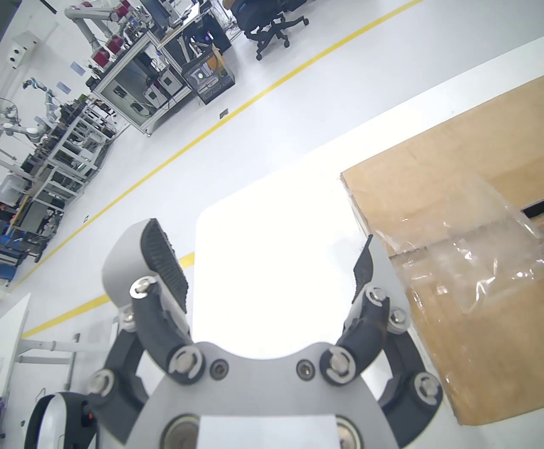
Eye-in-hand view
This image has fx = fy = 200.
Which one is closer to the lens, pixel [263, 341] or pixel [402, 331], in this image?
pixel [402, 331]
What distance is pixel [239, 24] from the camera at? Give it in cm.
about 217 cm
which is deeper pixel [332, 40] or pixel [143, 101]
pixel [143, 101]
